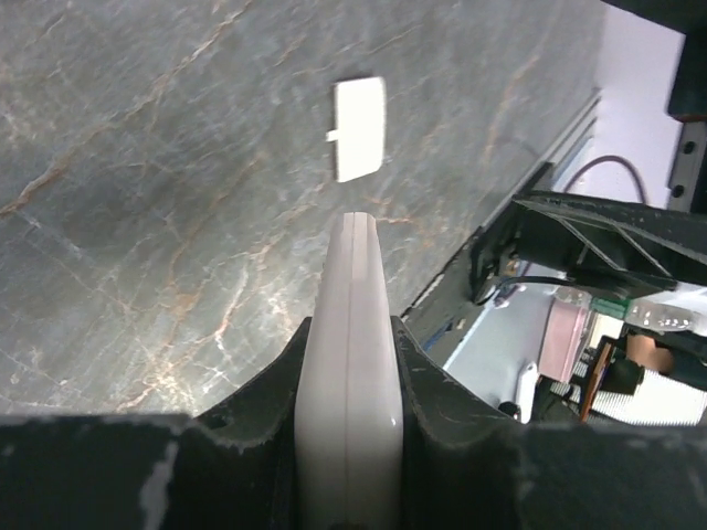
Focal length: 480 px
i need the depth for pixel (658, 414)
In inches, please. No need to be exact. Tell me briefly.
Pixel (658, 414) has a depth from the camera of 125in.

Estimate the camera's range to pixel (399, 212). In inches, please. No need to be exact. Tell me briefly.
Pixel (399, 212) appears at a camera distance of 12in.

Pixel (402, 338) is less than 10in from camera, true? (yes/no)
yes

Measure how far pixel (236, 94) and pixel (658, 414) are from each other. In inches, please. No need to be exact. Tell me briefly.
As the crow flies, pixel (236, 94) to pixel (658, 414) is 150in.

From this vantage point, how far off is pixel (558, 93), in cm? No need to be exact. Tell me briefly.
The distance from the camera to pixel (558, 93) is 51cm.

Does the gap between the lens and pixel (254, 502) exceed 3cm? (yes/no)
yes

